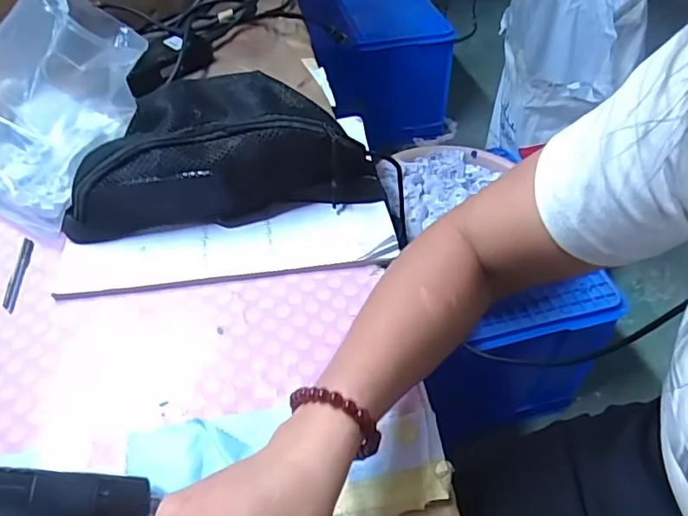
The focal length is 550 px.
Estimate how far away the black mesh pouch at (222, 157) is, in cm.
50.9
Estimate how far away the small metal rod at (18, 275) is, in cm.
47.4
